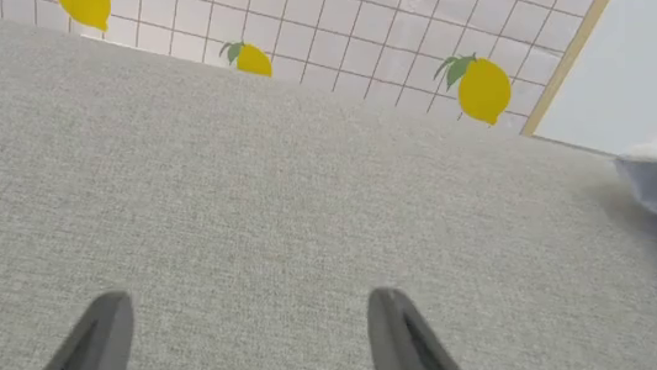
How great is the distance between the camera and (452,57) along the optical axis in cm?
91.5

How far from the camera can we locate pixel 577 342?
24.2 centimetres

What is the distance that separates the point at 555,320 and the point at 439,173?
0.11 meters

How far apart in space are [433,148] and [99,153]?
19.0 centimetres

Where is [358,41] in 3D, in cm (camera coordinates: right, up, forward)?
(3.7, 19.8, 89.5)

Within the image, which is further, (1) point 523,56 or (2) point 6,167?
(1) point 523,56

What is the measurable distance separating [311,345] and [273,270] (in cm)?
3.7

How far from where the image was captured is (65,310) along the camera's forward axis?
18.3 cm

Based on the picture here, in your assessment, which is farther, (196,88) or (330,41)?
(330,41)

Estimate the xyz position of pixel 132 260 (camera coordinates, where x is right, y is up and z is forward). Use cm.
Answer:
(-7.1, -2.7, 21.0)

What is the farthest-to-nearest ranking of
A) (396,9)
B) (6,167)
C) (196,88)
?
(396,9) → (196,88) → (6,167)

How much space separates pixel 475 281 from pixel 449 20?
2.255 ft

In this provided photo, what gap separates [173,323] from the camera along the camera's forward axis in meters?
0.19

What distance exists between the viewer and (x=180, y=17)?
0.86 metres

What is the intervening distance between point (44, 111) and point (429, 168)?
0.20 metres

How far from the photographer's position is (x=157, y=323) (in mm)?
190

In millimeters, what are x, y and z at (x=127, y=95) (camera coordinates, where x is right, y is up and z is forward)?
(-106, 48, 315)

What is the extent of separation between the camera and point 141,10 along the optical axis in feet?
2.80

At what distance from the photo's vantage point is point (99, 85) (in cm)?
31.8

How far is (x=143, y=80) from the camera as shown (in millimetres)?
340

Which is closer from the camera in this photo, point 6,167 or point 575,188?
point 6,167

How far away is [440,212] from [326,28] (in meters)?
0.63

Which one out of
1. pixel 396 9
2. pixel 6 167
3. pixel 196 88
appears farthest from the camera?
pixel 396 9
